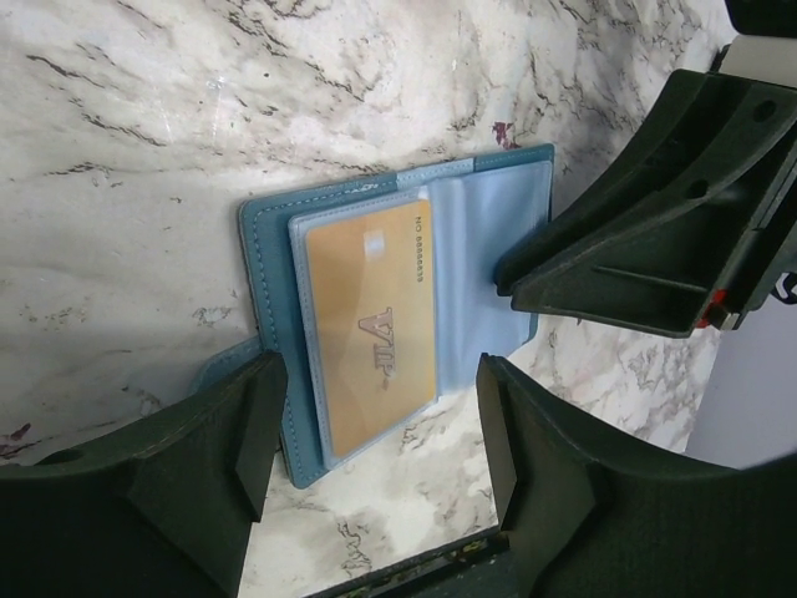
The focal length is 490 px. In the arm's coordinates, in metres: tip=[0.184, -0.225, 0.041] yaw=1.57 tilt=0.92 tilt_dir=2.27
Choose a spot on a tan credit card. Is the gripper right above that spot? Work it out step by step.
Tan credit card: at (371, 322)
Spot straight below the gripper: (338, 347)
Error right in the image ≈ 0.015 m
Error up in the image ≈ 0.005 m
Image right, in the arm's axes = (cos(yaw), sin(yaw)) = (cos(1.57), sin(1.57)) = (0.001, 1.000)
Image up, in the arm's axes = (-sin(yaw), cos(yaw)) = (-1.000, 0.001)
Move = error right × image right + error up × image up = 0.015 × (0.001, 1.000) + 0.005 × (-1.000, 0.001) = (-0.005, 0.015) m
New position = tip + move = (0.184, -0.225) + (-0.005, 0.015) = (0.179, -0.210) m
Length of the move = √((-0.005)² + 0.015²) = 0.016 m
Lined up (within 0.02 m)? 0.016 < 0.02, so yes
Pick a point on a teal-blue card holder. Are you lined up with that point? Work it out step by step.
Teal-blue card holder: at (272, 327)
Spot straight below the gripper: (338, 347)
Error right in the image ≈ -0.020 m
Error up in the image ≈ 0.011 m
Image right, in the arm's axes = (cos(yaw), sin(yaw)) = (cos(1.57), sin(1.57)) = (0.001, 1.000)
Image up, in the arm's axes = (-sin(yaw), cos(yaw)) = (-1.000, 0.001)
Move = error right × image right + error up × image up = -0.020 × (0.001, 1.000) + 0.011 × (-1.000, 0.001) = (-0.011, -0.020) m
New position = tip + move = (0.184, -0.225) + (-0.011, -0.020) = (0.173, -0.245) m
Length of the move = √((-0.011)² + (-0.020)²) = 0.023 m
Lined up (within 0.02 m)? 0.023 ≥ 0.02, so no
